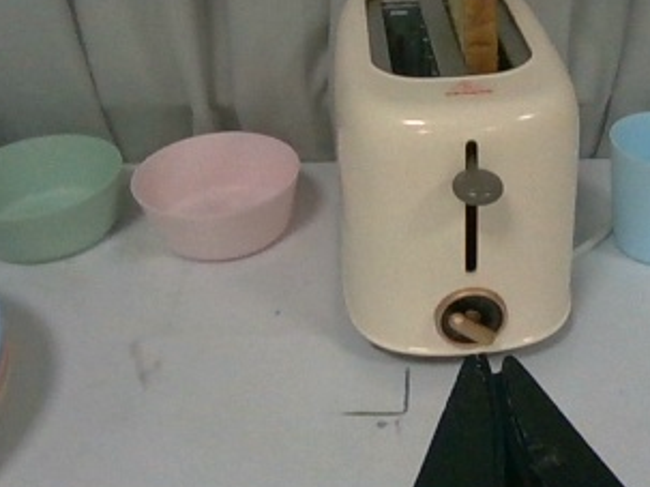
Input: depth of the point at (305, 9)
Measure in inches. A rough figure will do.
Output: 23 inches
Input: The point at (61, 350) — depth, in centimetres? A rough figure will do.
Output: 53 centimetres
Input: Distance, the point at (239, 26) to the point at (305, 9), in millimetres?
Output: 49 millimetres
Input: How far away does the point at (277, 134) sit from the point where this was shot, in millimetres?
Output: 663 millimetres
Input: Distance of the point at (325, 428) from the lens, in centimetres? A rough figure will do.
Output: 46 centimetres
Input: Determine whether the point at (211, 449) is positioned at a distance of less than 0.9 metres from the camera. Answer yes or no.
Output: yes
